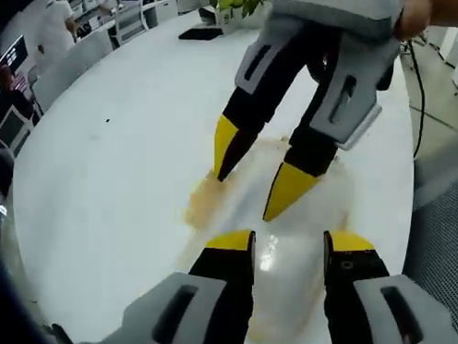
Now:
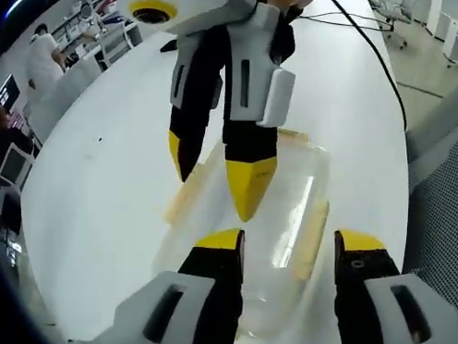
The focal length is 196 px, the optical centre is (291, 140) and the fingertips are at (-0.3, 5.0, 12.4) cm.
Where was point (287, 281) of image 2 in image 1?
[302, 286]
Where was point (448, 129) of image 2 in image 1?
[454, 163]
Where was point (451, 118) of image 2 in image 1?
out of view
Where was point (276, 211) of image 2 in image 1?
[298, 219]
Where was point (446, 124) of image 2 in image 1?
[453, 158]
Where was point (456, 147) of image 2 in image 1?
out of view
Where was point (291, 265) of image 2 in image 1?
[306, 272]
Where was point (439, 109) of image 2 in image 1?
[450, 144]
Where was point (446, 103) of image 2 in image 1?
out of view
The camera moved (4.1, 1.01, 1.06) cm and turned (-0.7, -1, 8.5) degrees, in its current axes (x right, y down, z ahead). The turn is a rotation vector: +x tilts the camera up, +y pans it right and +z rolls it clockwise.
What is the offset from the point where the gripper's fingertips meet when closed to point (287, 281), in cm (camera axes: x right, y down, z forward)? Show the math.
Match in image 1: (302, 286)
Lens distortion: too large to triangulate
Estimated depth ≈ 15.6 cm
Right of the camera ≈ -0.3 cm
Down from the camera ≈ 13.8 cm
Offset = (right, down, depth) - fingertips = (-0.3, 13.8, 15.6) - (-0.3, 5.0, 12.4) = (0.0, 8.8, 3.2) cm
Between the fingers? no
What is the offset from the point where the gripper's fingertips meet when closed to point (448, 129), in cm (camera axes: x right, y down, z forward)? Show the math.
Match in image 1: (454, 163)
Lens distortion: too large to triangulate
Estimated depth ≈ 20.6 cm
Right of the camera ≈ 21.8 cm
Down from the camera ≈ -1.5 cm
Offset = (right, down, depth) - fingertips = (21.8, -1.5, 20.6) - (-0.3, 5.0, 12.4) = (22.1, -6.5, 8.2) cm
Between the fingers? no
